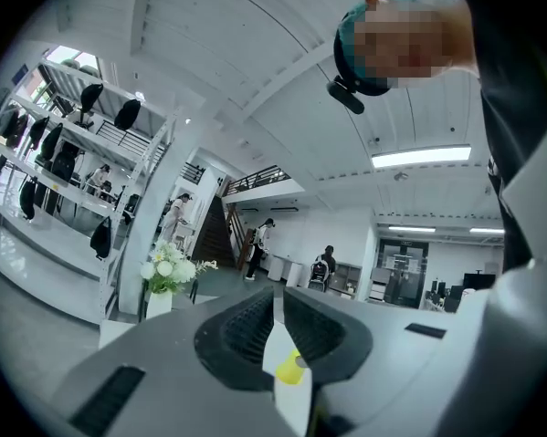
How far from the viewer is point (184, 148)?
4.209ft

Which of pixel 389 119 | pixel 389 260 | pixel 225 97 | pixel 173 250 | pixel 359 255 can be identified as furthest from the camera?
pixel 389 260

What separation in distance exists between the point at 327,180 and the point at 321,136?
1.110m

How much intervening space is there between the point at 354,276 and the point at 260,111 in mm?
3657

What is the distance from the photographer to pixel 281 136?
6.654 feet

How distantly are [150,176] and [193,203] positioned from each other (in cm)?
315.0

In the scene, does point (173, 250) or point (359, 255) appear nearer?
point (173, 250)

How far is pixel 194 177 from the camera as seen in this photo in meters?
5.293

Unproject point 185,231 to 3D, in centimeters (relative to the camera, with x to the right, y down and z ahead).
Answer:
(-213.7, 31.0, 304.3)

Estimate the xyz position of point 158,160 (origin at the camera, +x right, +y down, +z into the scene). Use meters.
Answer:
(-1.248, -0.635, 1.183)

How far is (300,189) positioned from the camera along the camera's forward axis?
3138mm

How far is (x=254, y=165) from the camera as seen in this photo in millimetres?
5009

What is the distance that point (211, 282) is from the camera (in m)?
2.202

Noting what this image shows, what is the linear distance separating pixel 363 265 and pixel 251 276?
2.725 m

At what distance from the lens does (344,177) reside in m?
2.452

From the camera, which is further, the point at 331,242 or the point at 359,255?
the point at 331,242

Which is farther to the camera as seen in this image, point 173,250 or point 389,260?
point 389,260

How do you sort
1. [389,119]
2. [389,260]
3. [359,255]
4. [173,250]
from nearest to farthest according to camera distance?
[173,250], [389,119], [359,255], [389,260]

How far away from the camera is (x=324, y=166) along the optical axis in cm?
241.3

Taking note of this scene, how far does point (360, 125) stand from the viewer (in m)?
1.380

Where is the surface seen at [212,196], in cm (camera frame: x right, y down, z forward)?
(-155.5, -55.8, 332.6)

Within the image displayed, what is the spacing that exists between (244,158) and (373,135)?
4262 millimetres

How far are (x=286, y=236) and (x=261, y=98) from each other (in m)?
3.610
